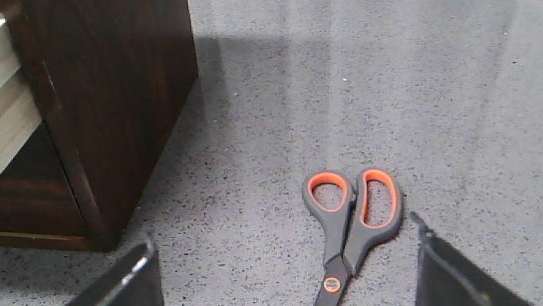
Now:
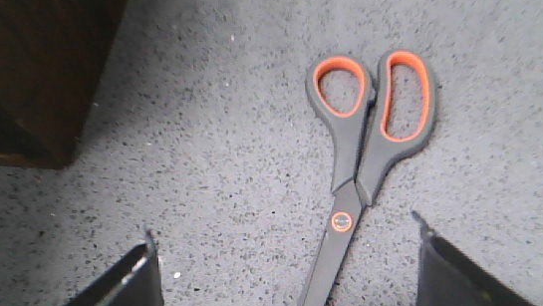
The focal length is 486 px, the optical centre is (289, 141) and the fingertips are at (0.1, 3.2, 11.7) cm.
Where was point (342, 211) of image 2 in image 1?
[332, 277]
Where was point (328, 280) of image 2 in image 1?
out of view
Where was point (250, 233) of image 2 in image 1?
[258, 298]
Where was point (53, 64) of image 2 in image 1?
[119, 167]
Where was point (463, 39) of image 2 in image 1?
[420, 164]
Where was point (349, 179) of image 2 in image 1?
[337, 255]
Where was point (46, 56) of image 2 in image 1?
[116, 160]
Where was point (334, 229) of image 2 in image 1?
[326, 290]
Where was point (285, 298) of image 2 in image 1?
out of view
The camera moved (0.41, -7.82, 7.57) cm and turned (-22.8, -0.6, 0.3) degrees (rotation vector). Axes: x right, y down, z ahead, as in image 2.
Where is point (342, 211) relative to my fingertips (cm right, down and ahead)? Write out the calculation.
In image 1: (332, 277)
Lens distortion: small
Without the rotation = (332, 277) rotated by (22.8, 0.6, -0.3) degrees = (336, 80)
Disparity in y = 80 - 211 = -131 px
Pixels from centre = 80 - 141 = -61 px
Depth = (focal length × move down - pixels from centre × move ahead) / disparity = (486 × (-7.82) - (-61) × 7.57) / (-131) = (-3800.52 - (-461.77)) / (-131) = -3338.75 / (-131) = 25.5 cm
Right of the camera = (x - centre x) × depth / focal length = (342 - 289) × 25.5 / 486 = 2.8 cm
Down from the camera = (y - centre y) × depth / focal length = (211 - 141) × 25.5 / 486 = 3.7 cm
Offset = (right, down, depth) - fingertips = (2.8, 3.7, 25.5) - (0.1, 3.2, 11.7) = (2.7, 0.5, 13.8) cm
Is that point where the fingertips would close? no
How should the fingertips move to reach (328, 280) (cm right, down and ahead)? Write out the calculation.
In image 1: out of view, so can't triangulate
Depth ≈ 23.8 cm
Right of the camera = (x - centre x) × depth / focal length = (328 - 289) × 23.8 / 486 = 1.9 cm
Down from the camera = (y - centre y) × depth / focal length = (280 - 141) × 23.8 / 486 = 6.8 cm
Offset = (right, down, depth) - fingertips = (1.9, 6.8, 23.8) - (0.1, 3.2, 11.7) = (1.8, 3.6, 12.1) cm
Is that point where the fingertips would close? no
